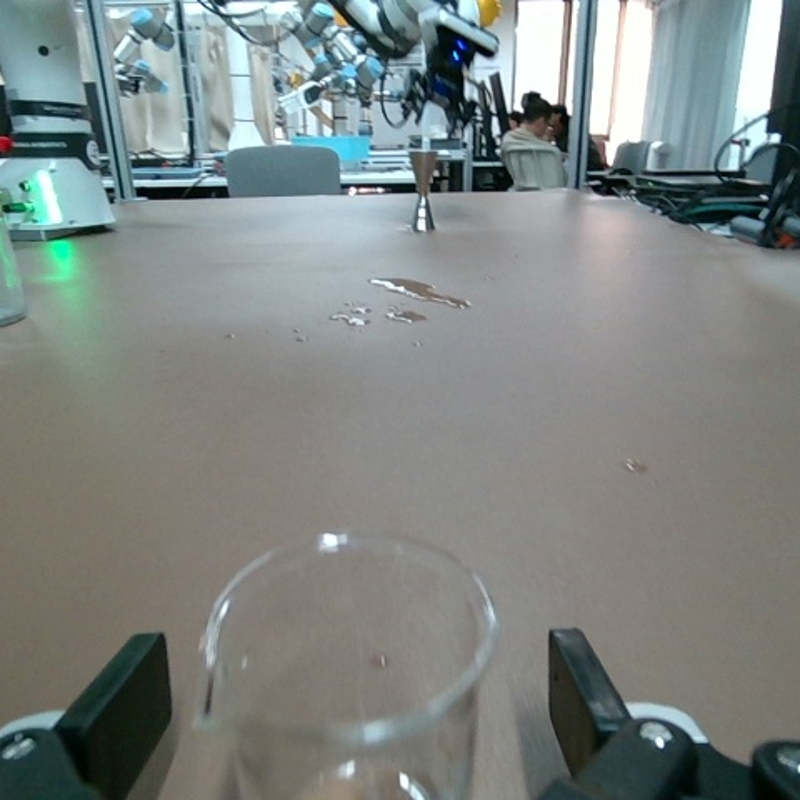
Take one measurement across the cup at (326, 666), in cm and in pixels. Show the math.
Physical size ≈ 7.9 cm
Opposite edges: (202, 666), (484, 666)
Size in pixels = 484 − 202 = 282 px
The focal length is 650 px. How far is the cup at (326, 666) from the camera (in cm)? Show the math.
Distance = focal length × physical size / size in pixels = 650 × 7.9 / 282 = 18.2 cm
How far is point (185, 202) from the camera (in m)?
1.547
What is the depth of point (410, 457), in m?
0.297
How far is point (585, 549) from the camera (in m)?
0.230
